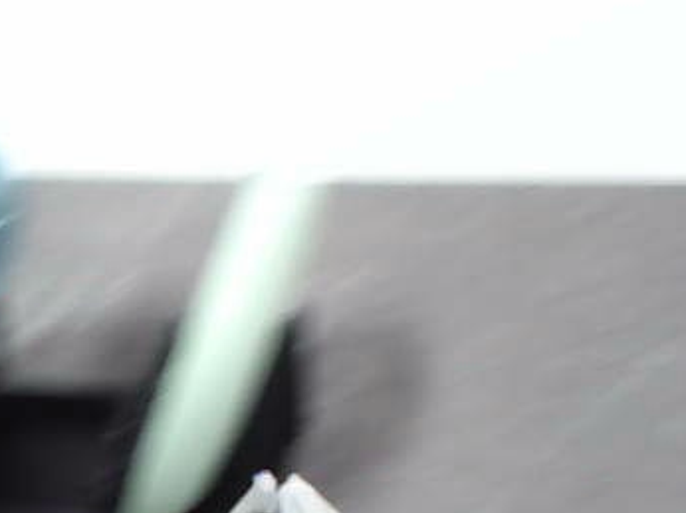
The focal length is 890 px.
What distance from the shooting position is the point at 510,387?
529mm

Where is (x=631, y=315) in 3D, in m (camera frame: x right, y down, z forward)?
(0.187, 0.040, 0.597)

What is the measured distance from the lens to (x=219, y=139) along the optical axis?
32.22 inches

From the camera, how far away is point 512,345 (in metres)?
0.57

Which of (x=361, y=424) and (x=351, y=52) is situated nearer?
(x=361, y=424)

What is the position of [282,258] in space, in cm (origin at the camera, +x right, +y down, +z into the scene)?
(-2.3, 0.1, 33.7)

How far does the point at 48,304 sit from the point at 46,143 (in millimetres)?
260

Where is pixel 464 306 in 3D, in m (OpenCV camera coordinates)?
(0.083, 0.034, 0.615)

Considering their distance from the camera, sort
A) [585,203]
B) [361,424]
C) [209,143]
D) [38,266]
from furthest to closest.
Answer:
[209,143]
[585,203]
[38,266]
[361,424]

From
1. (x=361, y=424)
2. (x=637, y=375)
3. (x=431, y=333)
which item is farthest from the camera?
(x=431, y=333)

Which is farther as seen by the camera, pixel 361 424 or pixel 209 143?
pixel 209 143

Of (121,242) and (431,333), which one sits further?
(121,242)

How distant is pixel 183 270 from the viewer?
668mm

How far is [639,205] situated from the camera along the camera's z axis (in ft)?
2.45

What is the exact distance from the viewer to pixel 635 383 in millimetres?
530

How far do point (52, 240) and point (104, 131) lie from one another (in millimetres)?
151

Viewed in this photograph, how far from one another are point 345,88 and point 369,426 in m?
0.38

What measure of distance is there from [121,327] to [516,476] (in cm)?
28.5

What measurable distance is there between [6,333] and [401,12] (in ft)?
1.32

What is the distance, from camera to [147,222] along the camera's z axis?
742 mm

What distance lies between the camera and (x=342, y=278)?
2.144 ft

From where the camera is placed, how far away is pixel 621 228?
71.0 centimetres

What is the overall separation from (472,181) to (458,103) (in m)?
0.07
